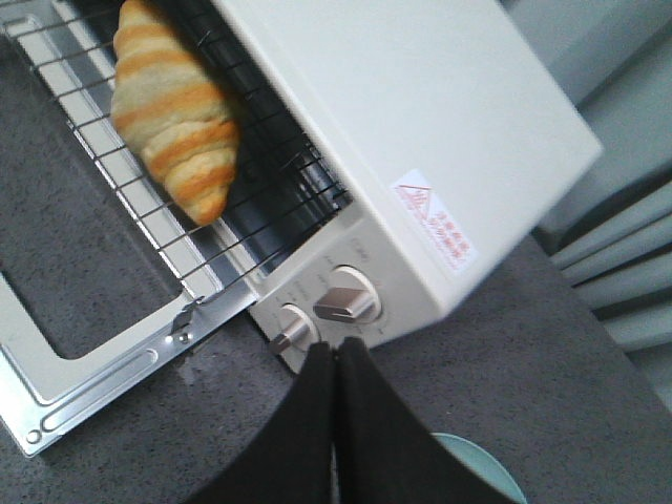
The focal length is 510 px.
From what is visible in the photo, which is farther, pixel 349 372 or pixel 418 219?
pixel 418 219

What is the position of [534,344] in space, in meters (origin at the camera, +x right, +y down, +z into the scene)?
(0.205, 0.109, 0.545)

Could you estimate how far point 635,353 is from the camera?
2.129 feet

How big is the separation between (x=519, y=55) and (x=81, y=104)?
0.31 meters

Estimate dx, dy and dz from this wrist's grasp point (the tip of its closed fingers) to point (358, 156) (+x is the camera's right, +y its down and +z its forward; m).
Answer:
(0.008, -0.072, 0.128)

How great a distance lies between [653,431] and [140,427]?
0.55 meters

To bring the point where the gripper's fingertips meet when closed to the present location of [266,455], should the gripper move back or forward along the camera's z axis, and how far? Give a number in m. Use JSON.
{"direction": "back", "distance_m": 0.046}

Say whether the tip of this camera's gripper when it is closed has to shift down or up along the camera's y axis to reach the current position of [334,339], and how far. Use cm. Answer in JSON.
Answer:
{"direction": "down", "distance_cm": 2.9}

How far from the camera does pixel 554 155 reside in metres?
0.33

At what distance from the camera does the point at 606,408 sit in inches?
21.98

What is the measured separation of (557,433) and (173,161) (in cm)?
44.3

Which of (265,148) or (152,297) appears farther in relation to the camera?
(265,148)

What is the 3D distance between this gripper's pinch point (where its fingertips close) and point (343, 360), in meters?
0.02

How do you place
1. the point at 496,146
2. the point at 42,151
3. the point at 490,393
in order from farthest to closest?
the point at 490,393
the point at 42,151
the point at 496,146

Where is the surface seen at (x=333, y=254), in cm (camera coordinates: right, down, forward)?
(-0.4, 0.7, 27.6)

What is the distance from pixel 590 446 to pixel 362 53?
18.34 inches

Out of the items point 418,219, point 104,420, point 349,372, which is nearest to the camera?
point 349,372

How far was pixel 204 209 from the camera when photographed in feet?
1.03

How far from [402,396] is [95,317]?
253 millimetres

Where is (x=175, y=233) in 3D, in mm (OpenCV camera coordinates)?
(-114, -5, 358)

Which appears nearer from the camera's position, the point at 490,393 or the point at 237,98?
the point at 237,98

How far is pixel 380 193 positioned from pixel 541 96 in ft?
0.59

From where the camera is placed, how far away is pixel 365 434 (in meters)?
0.08

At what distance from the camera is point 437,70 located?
0.995 ft

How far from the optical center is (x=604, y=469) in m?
0.52

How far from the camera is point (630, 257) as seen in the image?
56.8 centimetres

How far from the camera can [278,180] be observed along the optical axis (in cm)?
42.9
